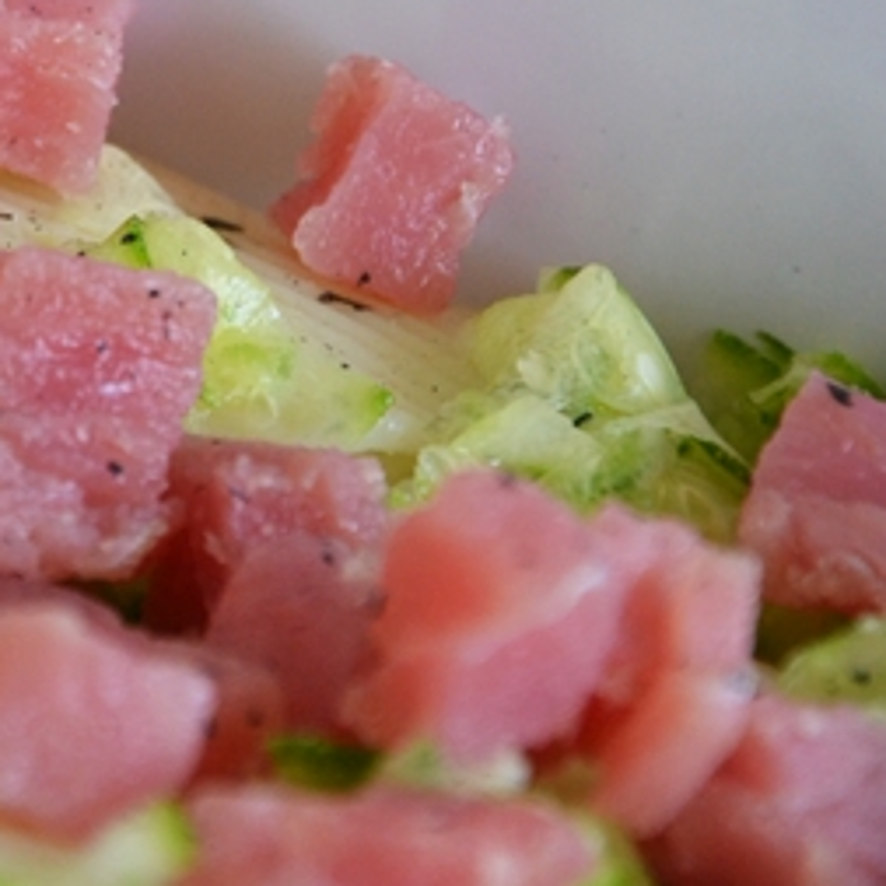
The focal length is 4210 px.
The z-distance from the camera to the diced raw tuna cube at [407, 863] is 193 mm.
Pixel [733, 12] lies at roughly 247 mm from the camera.
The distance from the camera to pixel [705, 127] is 252 mm.
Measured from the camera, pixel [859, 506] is 234 mm away.
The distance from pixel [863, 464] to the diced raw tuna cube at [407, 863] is 53 mm.
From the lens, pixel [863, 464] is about 235 mm away.
